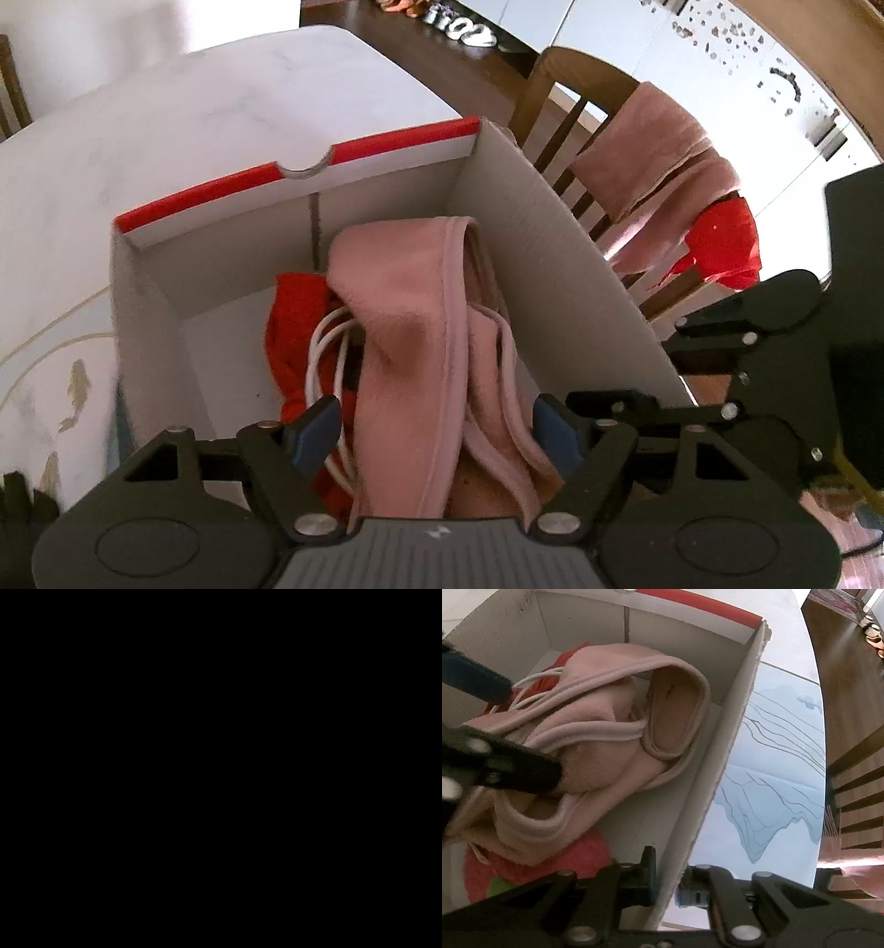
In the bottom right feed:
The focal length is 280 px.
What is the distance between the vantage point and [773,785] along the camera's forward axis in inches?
8.89

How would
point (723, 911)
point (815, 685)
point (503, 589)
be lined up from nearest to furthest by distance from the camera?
point (723, 911), point (503, 589), point (815, 685)

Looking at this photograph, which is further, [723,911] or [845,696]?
[845,696]

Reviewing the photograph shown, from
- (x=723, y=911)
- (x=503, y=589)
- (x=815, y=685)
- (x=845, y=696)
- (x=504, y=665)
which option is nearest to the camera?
(x=723, y=911)

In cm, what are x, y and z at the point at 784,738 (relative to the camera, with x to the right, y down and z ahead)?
(11.3, -3.0, 24.6)

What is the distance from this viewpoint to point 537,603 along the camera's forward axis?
0.20 m

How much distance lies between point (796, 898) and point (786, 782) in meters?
0.17

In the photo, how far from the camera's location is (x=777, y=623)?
0.975 feet

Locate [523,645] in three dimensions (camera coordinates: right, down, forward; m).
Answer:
(-0.126, -0.115, 0.218)

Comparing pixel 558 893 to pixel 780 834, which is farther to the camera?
pixel 780 834

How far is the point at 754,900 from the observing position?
0.08 metres

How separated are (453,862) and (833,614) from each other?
9.541 feet

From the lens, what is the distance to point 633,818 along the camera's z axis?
0.19 m

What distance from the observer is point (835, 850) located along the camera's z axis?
1.713 ft

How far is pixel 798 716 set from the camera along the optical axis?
0.26 m

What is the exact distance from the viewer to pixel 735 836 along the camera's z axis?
0.20 m

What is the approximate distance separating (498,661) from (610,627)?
0.327 ft

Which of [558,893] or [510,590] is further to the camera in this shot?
[510,590]

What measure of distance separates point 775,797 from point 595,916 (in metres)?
0.20

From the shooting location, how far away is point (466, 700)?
18.1 centimetres

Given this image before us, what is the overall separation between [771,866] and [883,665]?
253.6 centimetres

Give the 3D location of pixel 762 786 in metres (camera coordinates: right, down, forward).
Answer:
(0.083, 0.015, 0.224)

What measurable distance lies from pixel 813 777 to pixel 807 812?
0.118ft
